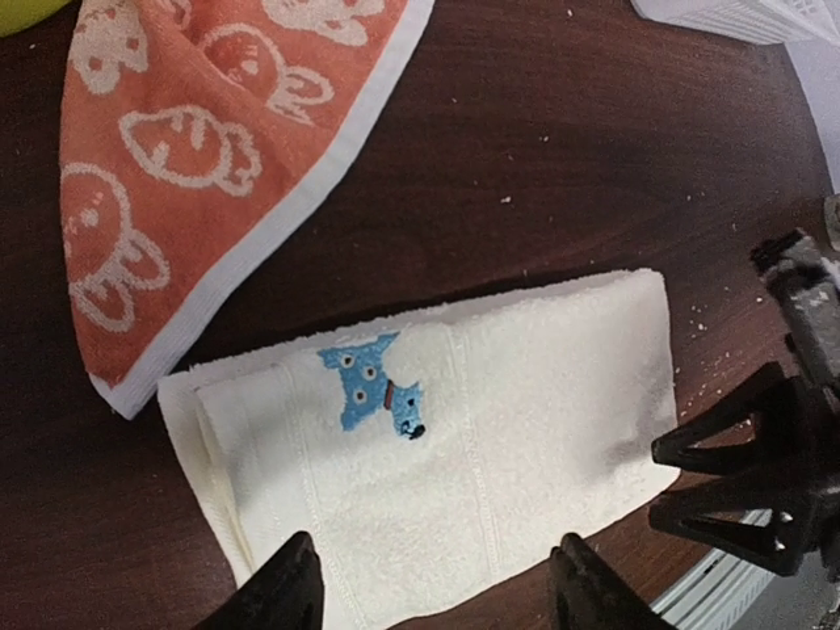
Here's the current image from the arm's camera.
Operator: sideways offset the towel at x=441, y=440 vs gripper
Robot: 0.002 m to the right
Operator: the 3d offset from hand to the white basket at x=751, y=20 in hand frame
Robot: 0.267 m to the right, 0.224 m up, 0.267 m forward
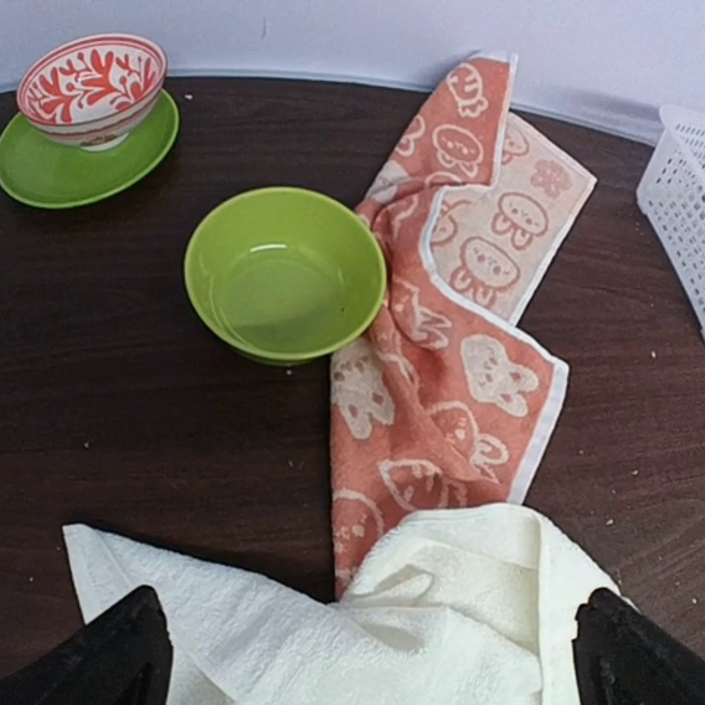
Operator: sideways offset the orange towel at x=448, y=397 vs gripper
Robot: 0.047 m to the right
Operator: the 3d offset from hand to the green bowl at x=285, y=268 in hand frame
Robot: 0.056 m to the left, 0.017 m up, 0.242 m forward
